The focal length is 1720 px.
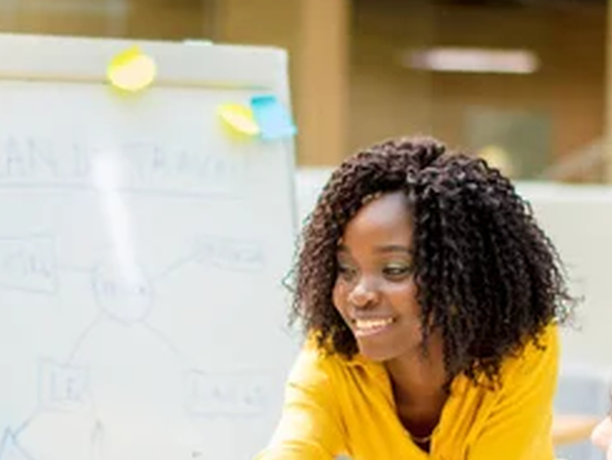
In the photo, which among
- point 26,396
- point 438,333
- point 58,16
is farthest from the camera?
point 58,16

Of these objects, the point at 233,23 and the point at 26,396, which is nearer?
the point at 26,396

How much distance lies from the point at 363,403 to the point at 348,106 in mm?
9314

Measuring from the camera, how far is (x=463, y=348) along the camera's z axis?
1860 millimetres

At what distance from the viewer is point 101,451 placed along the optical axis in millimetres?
2540

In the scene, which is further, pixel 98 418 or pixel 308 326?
pixel 98 418

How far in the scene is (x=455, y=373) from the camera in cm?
188

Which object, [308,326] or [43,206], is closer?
[308,326]

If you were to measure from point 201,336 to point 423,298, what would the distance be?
34.3 inches

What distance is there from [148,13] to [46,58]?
6.31 metres

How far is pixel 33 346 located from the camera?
2526 millimetres

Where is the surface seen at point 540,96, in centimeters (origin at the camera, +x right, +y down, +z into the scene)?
(199, -113, 1464)

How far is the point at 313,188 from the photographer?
5.00 m

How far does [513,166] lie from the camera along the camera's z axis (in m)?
13.7

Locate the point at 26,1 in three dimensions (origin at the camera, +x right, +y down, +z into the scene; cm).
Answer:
(-125, -102, 783)

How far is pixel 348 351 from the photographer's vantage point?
6.37 ft

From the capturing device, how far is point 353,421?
6.38 ft

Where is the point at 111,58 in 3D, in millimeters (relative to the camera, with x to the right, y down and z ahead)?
(-303, -266, 2712)

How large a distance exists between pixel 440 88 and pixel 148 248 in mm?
11231

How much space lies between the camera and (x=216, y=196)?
8.98 feet

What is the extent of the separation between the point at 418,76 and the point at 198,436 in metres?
9.90

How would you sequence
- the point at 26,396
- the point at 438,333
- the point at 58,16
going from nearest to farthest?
the point at 438,333, the point at 26,396, the point at 58,16

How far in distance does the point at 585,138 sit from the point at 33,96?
40.4 feet
